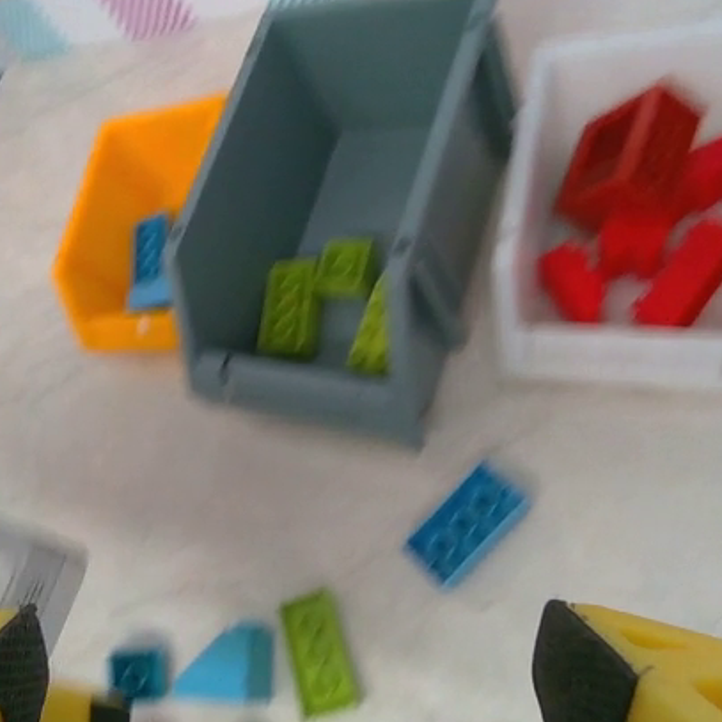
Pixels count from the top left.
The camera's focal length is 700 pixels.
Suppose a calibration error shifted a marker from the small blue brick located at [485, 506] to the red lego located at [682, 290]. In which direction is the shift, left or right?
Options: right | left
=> right
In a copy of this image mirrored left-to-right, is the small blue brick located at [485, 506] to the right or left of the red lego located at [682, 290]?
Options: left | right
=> right
